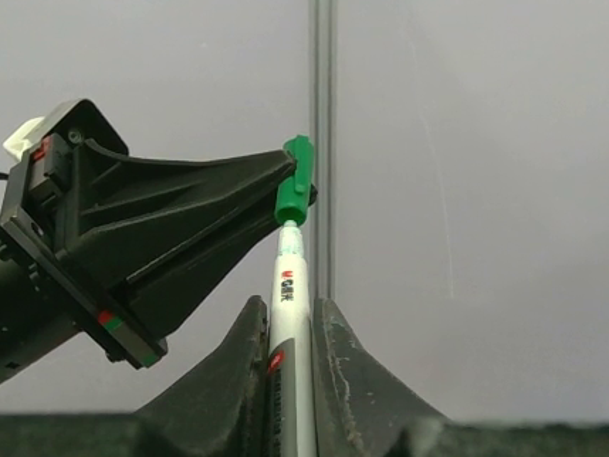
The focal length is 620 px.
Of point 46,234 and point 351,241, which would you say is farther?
point 351,241

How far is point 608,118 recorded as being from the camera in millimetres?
693

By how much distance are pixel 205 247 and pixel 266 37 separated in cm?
70.9

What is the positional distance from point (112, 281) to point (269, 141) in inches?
27.66

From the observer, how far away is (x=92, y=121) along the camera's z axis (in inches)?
12.55

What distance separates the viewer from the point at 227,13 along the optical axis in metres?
0.831

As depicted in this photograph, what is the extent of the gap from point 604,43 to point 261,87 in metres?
0.440

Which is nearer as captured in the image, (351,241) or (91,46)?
(91,46)

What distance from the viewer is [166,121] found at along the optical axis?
0.780 metres

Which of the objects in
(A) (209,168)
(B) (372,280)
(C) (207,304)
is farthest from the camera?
(B) (372,280)

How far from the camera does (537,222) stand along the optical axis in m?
0.768

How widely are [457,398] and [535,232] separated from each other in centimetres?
27.6

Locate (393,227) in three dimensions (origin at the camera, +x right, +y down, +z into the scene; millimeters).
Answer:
(133, -1, 918)

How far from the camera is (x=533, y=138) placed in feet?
2.476

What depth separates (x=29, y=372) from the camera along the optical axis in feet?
2.272

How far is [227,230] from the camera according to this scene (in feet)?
0.745

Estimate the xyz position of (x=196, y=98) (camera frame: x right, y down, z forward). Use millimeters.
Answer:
(-142, -171, 809)
